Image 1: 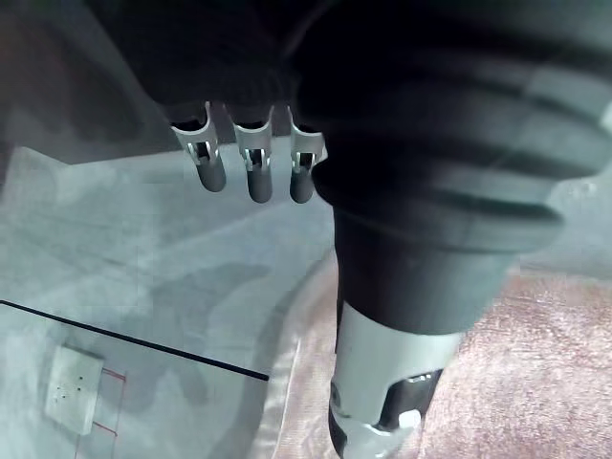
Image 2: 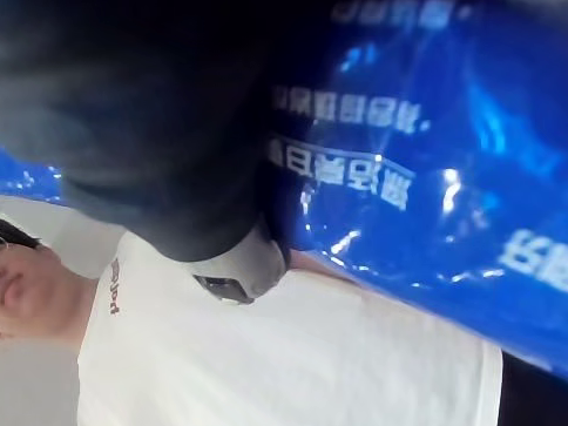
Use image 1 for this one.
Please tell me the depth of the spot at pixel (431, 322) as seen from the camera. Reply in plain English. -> About 6.7 cm from the camera.
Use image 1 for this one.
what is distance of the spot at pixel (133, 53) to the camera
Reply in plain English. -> Close to 6.9 cm.
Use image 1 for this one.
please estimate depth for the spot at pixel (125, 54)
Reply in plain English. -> Roughly 7.1 cm.
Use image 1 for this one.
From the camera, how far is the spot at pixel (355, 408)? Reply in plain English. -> I'd say 9.4 cm.
